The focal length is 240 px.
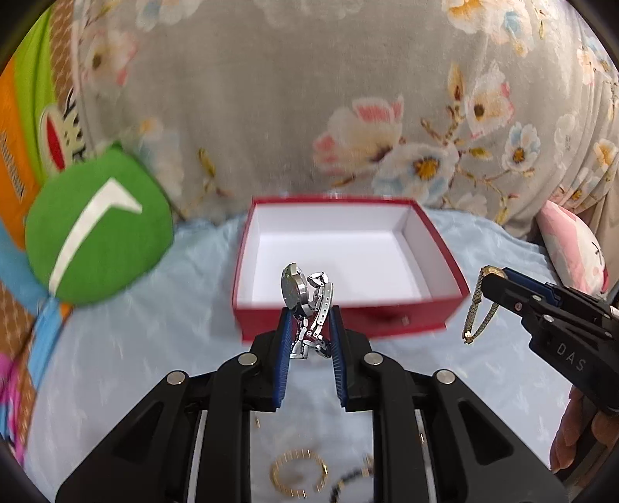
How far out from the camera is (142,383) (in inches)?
9.31

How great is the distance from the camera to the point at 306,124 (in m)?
0.397

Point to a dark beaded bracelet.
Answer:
[348, 484]

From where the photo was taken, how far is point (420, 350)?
0.312 metres

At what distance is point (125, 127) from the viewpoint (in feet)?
1.097

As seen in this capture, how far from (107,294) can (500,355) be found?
731 mm

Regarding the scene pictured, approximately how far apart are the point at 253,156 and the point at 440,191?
45.9cm

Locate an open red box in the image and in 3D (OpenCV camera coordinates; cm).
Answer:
[449, 263], at (22.6, 1.9, 33.9)

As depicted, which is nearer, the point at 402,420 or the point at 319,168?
the point at 402,420

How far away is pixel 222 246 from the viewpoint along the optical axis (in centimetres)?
44.4

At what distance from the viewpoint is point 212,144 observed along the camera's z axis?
0.400 metres

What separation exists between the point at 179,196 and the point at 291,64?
1.182ft

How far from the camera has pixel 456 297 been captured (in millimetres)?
276

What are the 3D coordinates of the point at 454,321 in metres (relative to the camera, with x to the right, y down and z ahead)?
(0.255, 0.123, 0.351)

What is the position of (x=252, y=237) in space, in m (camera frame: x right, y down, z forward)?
(-0.101, -0.024, 0.414)

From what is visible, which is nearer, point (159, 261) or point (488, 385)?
point (488, 385)

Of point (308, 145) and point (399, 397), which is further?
point (308, 145)

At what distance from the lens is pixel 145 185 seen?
0.406 metres

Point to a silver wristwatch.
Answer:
[307, 294]

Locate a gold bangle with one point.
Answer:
(298, 475)

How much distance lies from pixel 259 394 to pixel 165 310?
1.206ft
